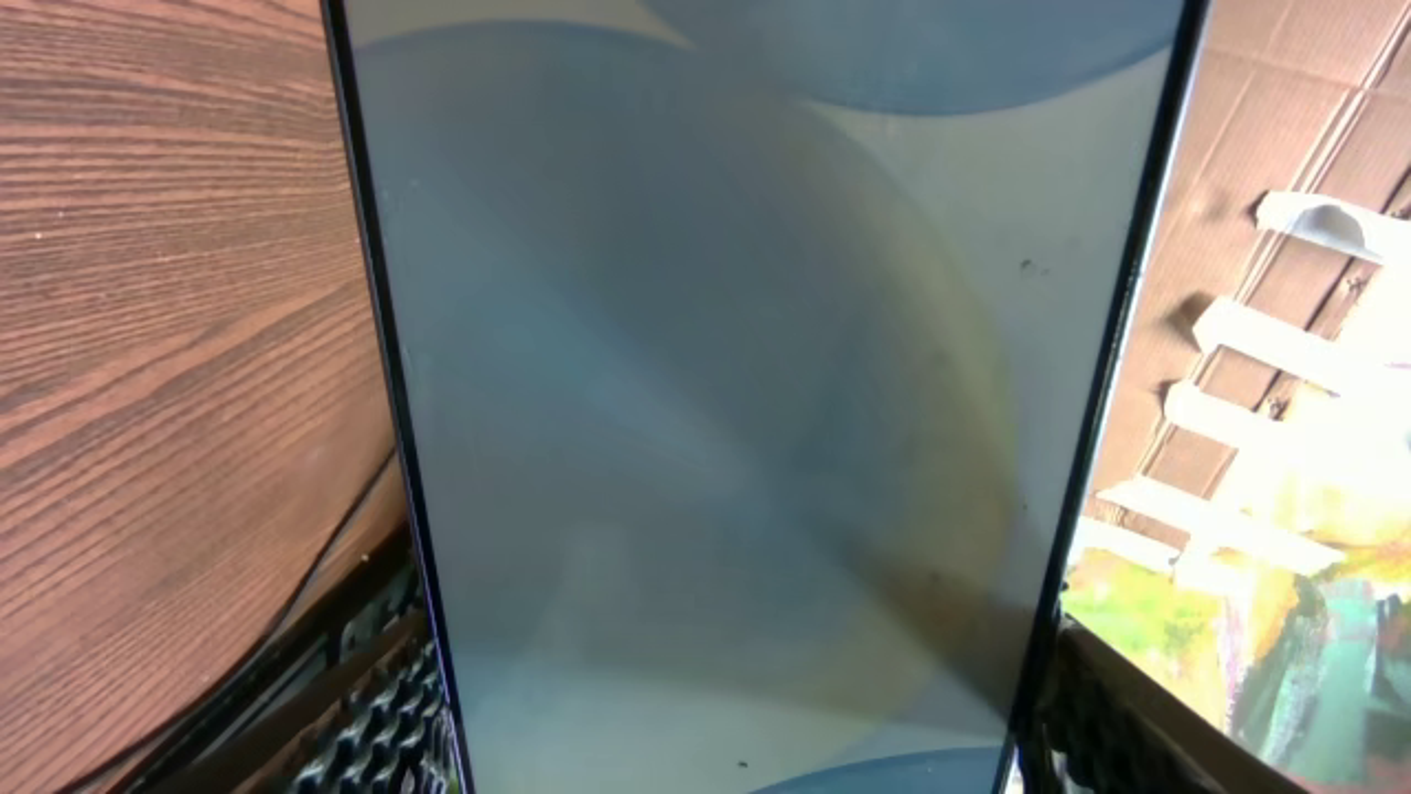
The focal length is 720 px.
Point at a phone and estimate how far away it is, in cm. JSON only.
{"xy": [757, 221], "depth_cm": 7.0}
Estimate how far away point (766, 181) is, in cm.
6.9
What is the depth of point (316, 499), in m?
0.40
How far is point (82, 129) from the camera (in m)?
0.21
